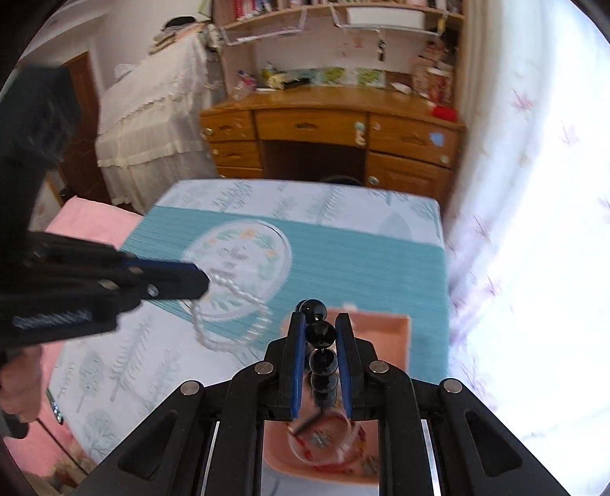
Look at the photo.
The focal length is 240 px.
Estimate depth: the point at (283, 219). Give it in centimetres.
The camera is separated from the point at (283, 219) by 48.6 centimetres.
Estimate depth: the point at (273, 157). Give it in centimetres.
The camera is separated from the point at (273, 157) by 108.1 centimetres.
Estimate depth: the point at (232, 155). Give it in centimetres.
The camera is separated from the point at (232, 155) by 114.5 centimetres.
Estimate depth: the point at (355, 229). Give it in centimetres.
The camera is separated from the point at (355, 229) by 44.6 centimetres.
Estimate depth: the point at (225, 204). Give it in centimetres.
The camera is separated from the point at (225, 204) by 55.2 centimetres.
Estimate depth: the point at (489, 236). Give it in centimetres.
The camera is separated from the point at (489, 236) by 41.5 centimetres.
